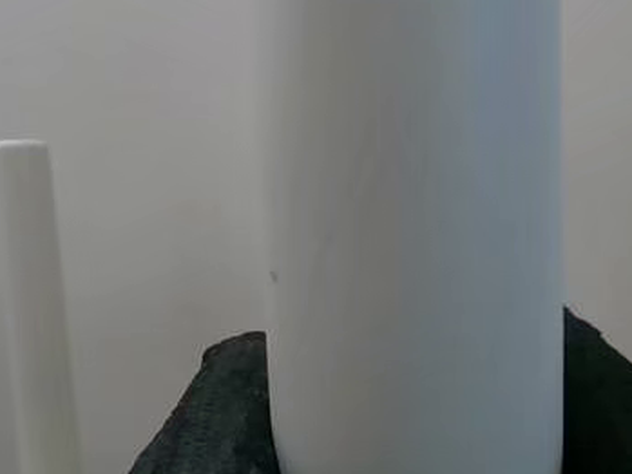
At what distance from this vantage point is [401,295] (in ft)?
0.199

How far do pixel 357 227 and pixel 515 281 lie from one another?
0.014m

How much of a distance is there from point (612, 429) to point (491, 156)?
27mm

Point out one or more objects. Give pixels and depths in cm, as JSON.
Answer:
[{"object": "tube", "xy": [421, 270], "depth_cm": 6.1}]

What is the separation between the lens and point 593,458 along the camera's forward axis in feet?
0.210

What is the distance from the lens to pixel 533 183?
63 mm

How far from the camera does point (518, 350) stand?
0.062 meters

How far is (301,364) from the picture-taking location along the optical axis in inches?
2.54

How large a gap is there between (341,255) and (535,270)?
0.017m

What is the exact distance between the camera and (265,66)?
66mm

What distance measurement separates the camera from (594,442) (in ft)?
0.212

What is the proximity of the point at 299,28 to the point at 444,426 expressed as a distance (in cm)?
3.6

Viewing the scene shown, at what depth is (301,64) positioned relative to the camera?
0.063 metres

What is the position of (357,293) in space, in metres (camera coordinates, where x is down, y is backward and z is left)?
(0.005, -0.061, -0.004)

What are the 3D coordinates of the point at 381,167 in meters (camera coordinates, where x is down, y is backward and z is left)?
(-0.006, -0.061, -0.006)
